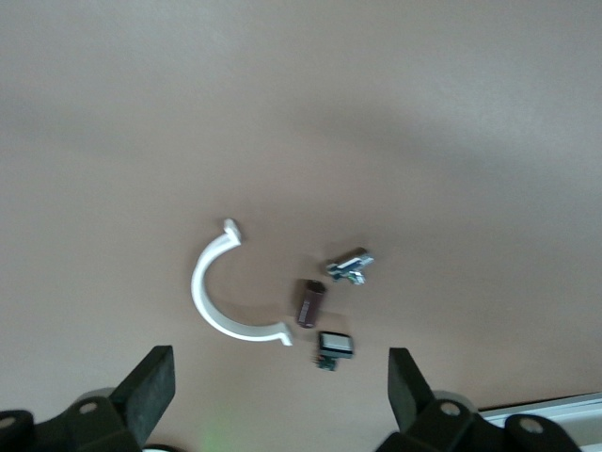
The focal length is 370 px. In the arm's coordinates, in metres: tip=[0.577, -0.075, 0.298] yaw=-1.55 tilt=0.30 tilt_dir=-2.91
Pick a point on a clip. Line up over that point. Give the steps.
Clip: at (201, 294)
Spot straight below the gripper: (278, 189)
Gap right in the image ≈ -0.108 m
Gap up in the image ≈ -0.137 m
Image right, in the arm's axes = (cos(yaw), sin(yaw)) = (cos(-1.55), sin(-1.55)) = (0.021, -1.000)
Image up, in the arm's axes = (-sin(yaw), cos(yaw)) = (1.000, 0.021)
Move = gap right × image right + gap up × image up = -0.108 × (0.021, -1.000) + (-0.137) × (1.000, 0.021) = (-0.139, 0.105) m
Target = tip + move = (0.577, -0.075) + (-0.139, 0.105) = (0.438, 0.030) m
Length of the move = √((-0.139)² + 0.105²) = 0.174 m
Already lined up (within 0.02 m)? 0.174 ≥ 0.02, so no
